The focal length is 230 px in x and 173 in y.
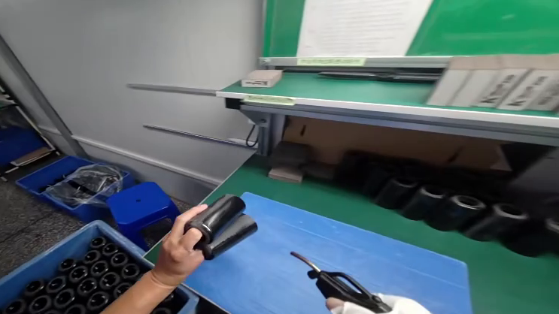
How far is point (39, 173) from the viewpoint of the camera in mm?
1609

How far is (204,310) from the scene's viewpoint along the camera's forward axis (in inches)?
29.56

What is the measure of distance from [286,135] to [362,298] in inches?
27.35

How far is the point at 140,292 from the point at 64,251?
0.436 meters

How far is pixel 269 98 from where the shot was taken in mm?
524

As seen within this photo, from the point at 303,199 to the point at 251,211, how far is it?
0.162 meters

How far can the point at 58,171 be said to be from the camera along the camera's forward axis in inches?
65.32

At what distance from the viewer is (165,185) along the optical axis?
4.694 feet

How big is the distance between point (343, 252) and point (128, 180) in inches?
61.95

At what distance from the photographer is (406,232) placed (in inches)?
27.74

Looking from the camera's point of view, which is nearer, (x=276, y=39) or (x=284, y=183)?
(x=276, y=39)

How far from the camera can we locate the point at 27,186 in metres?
1.394

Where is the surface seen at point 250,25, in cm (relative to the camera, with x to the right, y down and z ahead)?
(-8.1, -48.3, 66.9)

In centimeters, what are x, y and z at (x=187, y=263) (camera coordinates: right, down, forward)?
(-13.0, 21.1, 31.8)

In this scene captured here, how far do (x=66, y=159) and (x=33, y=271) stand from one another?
1.992 meters

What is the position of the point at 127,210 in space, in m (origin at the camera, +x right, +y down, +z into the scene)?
(-0.730, 0.357, 0.986)

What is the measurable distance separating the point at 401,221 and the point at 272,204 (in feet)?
1.043

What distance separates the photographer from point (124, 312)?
26.9cm

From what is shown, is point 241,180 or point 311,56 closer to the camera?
point 311,56

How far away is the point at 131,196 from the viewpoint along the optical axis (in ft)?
3.589
